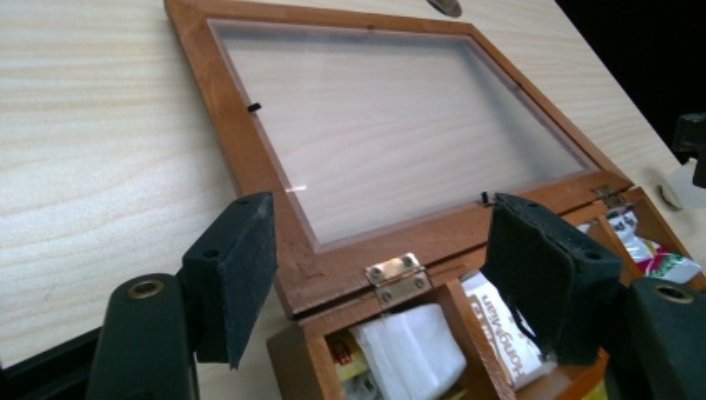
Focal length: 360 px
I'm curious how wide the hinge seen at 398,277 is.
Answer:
0.6 inches
